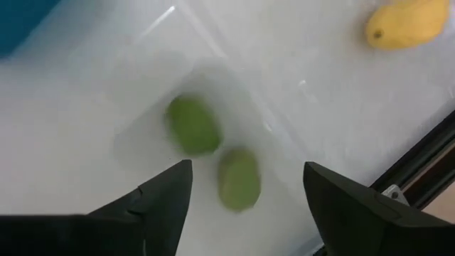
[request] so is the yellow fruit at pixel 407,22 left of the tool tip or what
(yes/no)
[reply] no
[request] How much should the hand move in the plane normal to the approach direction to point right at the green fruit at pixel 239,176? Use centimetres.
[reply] left by 0.1 / down by 5.9
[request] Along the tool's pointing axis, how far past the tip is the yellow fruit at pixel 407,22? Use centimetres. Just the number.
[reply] 12.6
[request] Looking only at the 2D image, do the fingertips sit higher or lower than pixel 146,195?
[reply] higher
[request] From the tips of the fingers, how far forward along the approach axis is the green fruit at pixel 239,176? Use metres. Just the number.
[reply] 0.087
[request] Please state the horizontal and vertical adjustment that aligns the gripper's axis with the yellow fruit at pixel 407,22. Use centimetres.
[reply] right by 14.6 / up by 7.3
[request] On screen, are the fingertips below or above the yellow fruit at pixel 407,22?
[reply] below
